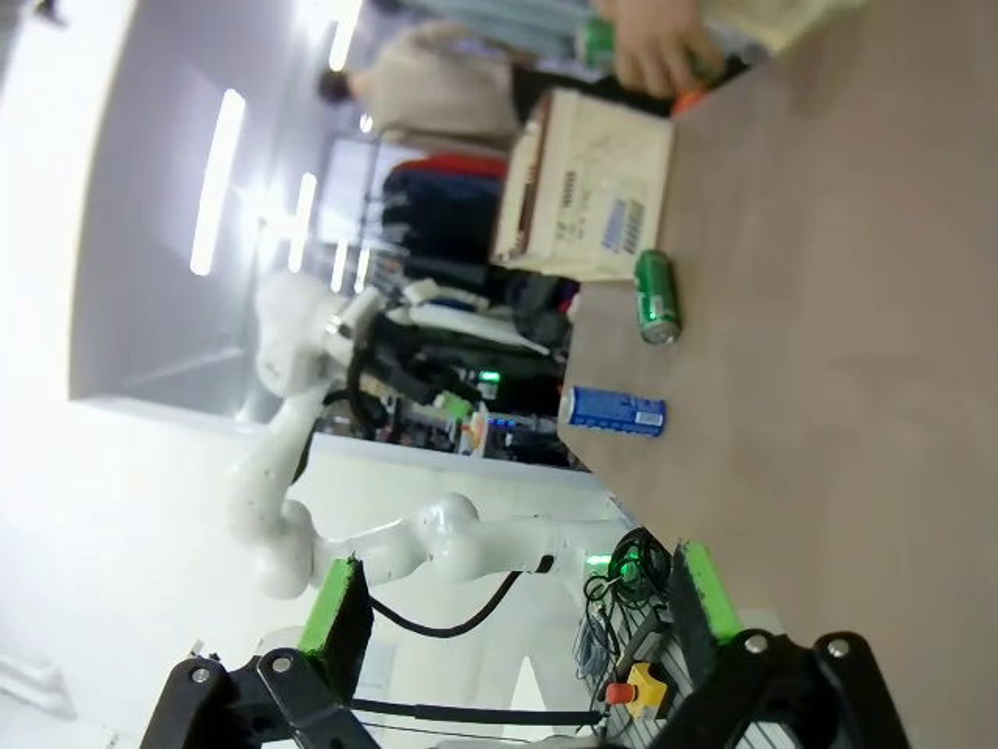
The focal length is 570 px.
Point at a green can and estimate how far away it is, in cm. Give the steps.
Pixel: (660, 323)
Opposite edges: (637, 298), (676, 295)
Span in the image = √((676 − 637)² + (298 − 295)²) = 39 px
Actual span ≈ 5.1 cm
Distance from the camera = focal length × actual span ÷ span in the image = 570 × 5.1 ÷ 39 = 74.5 cm
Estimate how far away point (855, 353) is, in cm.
38.2
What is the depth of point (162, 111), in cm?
214.6
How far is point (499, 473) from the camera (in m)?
1.889
